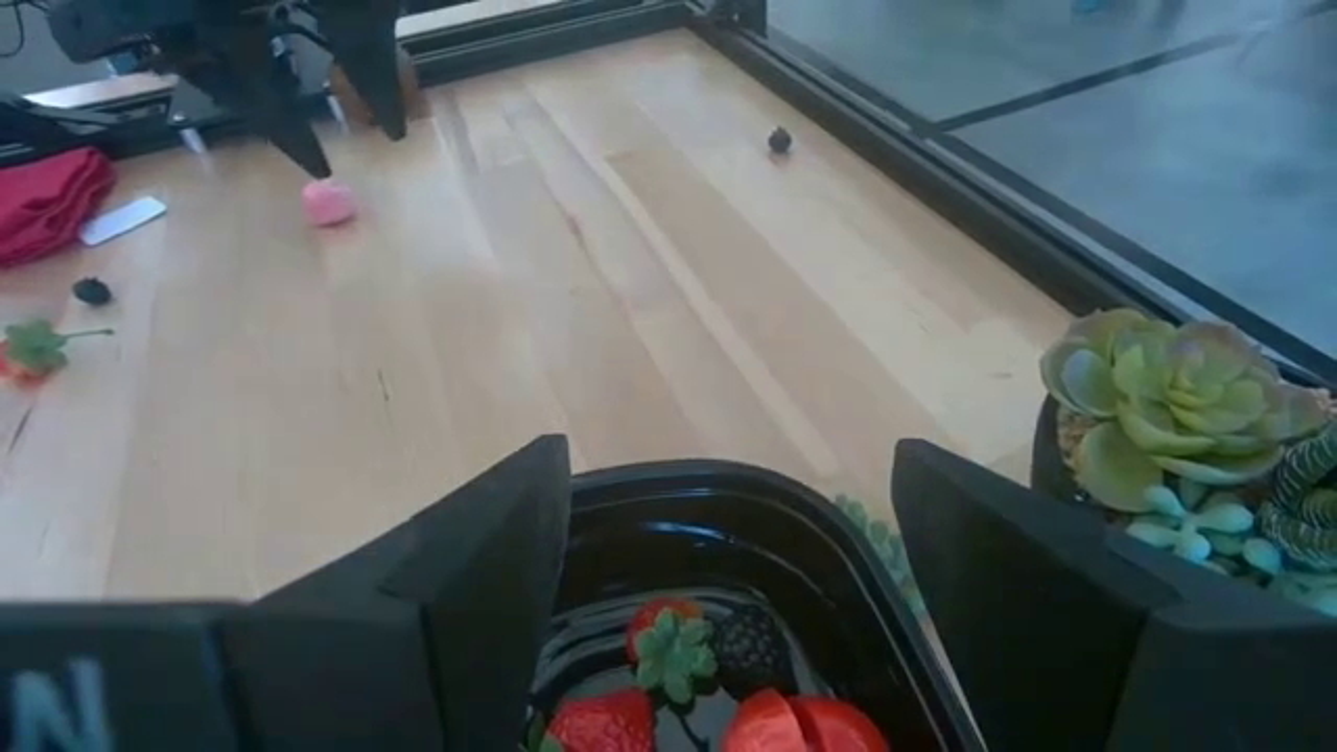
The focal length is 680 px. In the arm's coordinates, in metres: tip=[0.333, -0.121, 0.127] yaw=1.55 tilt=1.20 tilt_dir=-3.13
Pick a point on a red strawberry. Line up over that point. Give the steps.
Red strawberry: at (684, 606)
Spot straight below the gripper: (736, 735)
Gap right in the picture ~ -0.014 m
Gap up in the picture ~ 0.048 m
Picture right, in the arm's axes = (cos(yaw), sin(yaw)) = (cos(1.55), sin(1.55)) = (0.021, 1.000)
Picture up, in the arm's axes = (-sin(yaw), cos(yaw)) = (-1.000, 0.021)
Move = gap right * picture right + gap up * picture up = -0.014 * (0.021, 1.000) + 0.048 * (-1.000, 0.021) = (-0.048, -0.013) m
New position = tip + move = (0.333, -0.121) + (-0.048, -0.013) = (0.285, -0.134) m
Distance to move = sqrt((-0.048)**2 + (-0.013)**2) = 0.050 m
Already lined up (within 0.02 m)? 0.050 >= 0.02, so no
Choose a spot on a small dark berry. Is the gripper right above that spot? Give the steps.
Small dark berry: at (90, 289)
Spot straight below the gripper: (736, 735)
Gap right in the picture ~ -0.348 m
Gap up in the picture ~ 0.249 m
Picture right, in the arm's axes = (cos(yaw), sin(yaw)) = (cos(1.55), sin(1.55)) = (0.021, 1.000)
Picture up, in the arm's axes = (-sin(yaw), cos(yaw)) = (-1.000, 0.021)
Move = gap right * picture right + gap up * picture up = -0.348 * (0.021, 1.000) + 0.249 * (-1.000, 0.021) = (-0.256, -0.343) m
New position = tip + move = (0.333, -0.121) + (-0.256, -0.343) = (0.077, -0.464) m
Distance to move = sqrt((-0.256)**2 + (-0.343)**2) = 0.428 m
Lined up (within 0.02 m)? 0.428 >= 0.02, so no
